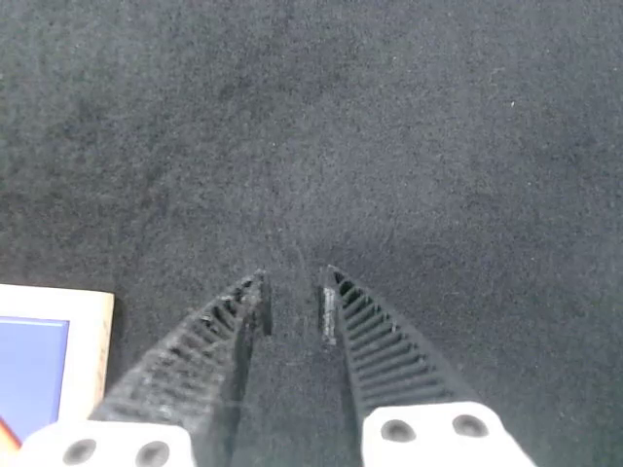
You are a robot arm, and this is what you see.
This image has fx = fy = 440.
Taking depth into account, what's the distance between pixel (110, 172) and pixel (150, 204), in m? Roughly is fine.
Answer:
0.02 m
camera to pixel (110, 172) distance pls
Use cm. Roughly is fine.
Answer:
16 cm
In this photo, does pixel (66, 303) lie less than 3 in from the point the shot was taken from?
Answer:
nope
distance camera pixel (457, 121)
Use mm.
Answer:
165 mm
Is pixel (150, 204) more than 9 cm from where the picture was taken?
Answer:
yep
